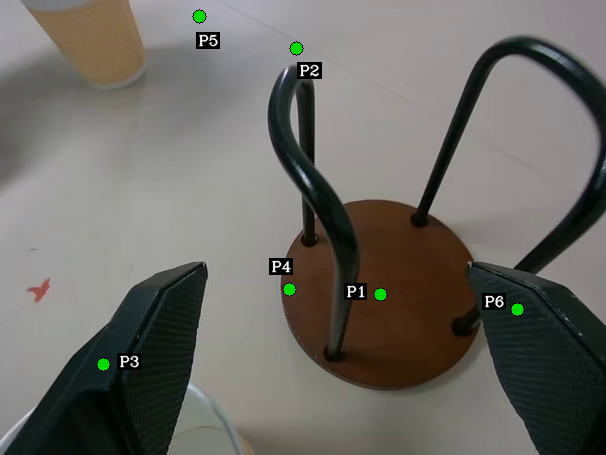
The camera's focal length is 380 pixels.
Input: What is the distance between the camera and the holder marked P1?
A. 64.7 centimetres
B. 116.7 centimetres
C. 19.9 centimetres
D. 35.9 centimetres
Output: C.
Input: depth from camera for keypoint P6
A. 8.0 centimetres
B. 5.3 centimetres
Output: A.
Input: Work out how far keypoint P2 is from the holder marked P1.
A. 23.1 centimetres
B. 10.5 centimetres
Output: A.
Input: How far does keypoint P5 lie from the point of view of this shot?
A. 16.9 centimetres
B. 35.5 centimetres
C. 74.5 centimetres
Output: B.
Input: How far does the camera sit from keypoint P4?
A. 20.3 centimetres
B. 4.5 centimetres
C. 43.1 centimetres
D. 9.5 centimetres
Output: A.
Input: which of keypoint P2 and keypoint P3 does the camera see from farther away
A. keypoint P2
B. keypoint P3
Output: A.
